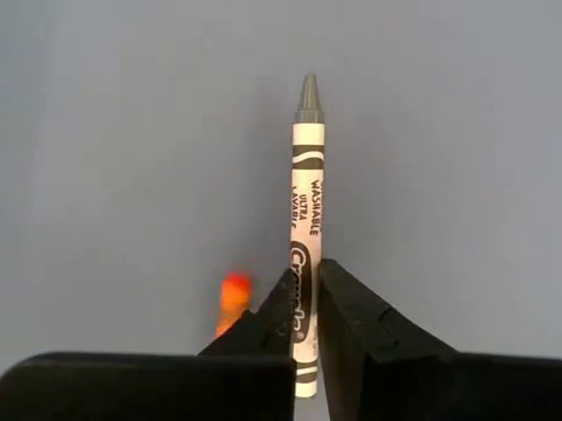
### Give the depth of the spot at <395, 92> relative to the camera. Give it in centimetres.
Around 12.0 centimetres.

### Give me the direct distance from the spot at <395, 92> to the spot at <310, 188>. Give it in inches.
Somewhere around 1.9 inches.

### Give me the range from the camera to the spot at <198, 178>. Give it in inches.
Its depth is about 4.5 inches.

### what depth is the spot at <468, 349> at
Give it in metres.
Maybe 0.131 metres.

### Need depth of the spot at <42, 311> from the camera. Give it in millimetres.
Somewhere near 109 millimetres.

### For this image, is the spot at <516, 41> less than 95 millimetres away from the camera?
no

